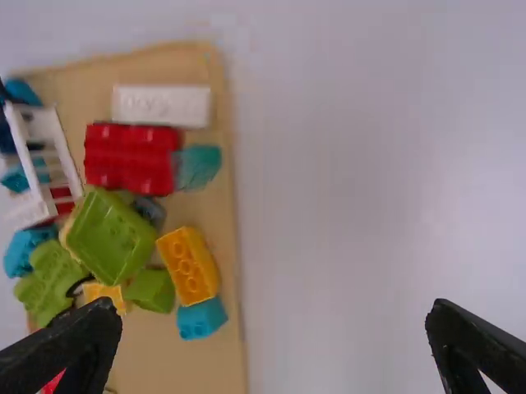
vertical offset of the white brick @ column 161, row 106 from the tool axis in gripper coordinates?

2.5 cm up.

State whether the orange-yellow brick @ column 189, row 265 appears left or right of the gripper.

Left.

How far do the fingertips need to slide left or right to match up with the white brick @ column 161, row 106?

9.2 cm left.

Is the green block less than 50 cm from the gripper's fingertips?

Yes.

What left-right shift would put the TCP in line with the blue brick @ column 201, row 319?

5.8 cm left.

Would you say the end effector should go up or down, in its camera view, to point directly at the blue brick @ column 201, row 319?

Down.

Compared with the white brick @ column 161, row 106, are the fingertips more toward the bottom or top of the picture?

Bottom.

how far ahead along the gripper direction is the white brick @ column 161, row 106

20.8 cm.

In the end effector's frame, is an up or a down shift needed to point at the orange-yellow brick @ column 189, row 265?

Down.

